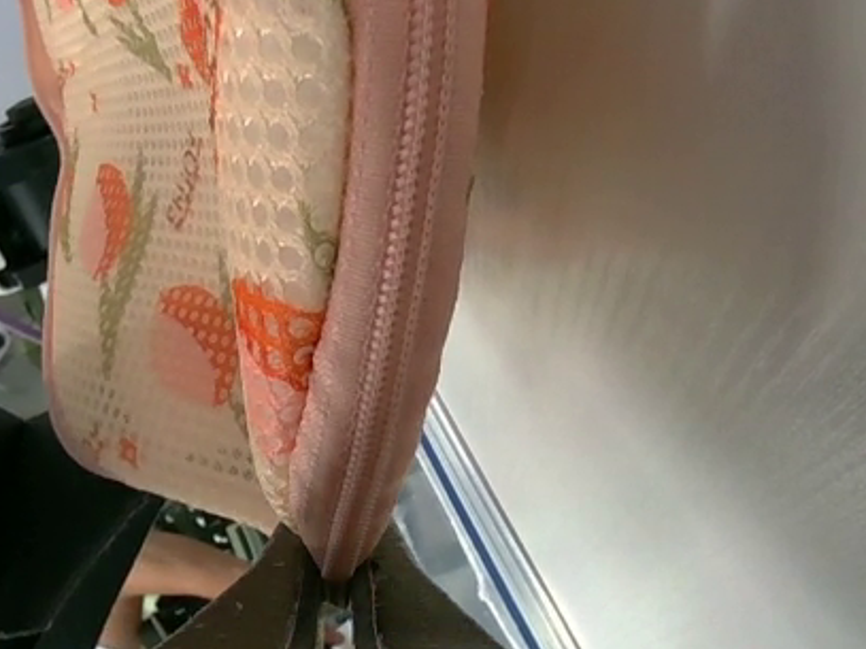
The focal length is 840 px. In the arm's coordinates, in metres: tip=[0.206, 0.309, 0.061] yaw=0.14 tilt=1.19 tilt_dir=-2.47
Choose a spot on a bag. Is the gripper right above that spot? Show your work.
Bag: pixel (258, 47)
Where the gripper would land: (602, 388)
Gap right in the image ≈ -0.046 m
Gap up in the image ≈ 0.066 m
Image right, in the arm's axes = (cos(yaw), sin(yaw)) = (cos(0.14), sin(0.14)) = (0.990, 0.140)
Image up, in the arm's axes = (-sin(yaw), cos(yaw)) = (-0.140, 0.990)
Move = gap right * image right + gap up * image up = -0.046 * (0.990, 0.140) + 0.066 * (-0.140, 0.990) = (-0.055, 0.059) m
Goal = tip + move = (0.206, 0.309) + (-0.055, 0.059) = (0.151, 0.368) m
Distance to move = sqrt((-0.055)^2 + 0.059^2) = 0.081 m
Lined up (within 0.02 m)? 0.081 >= 0.02, so no
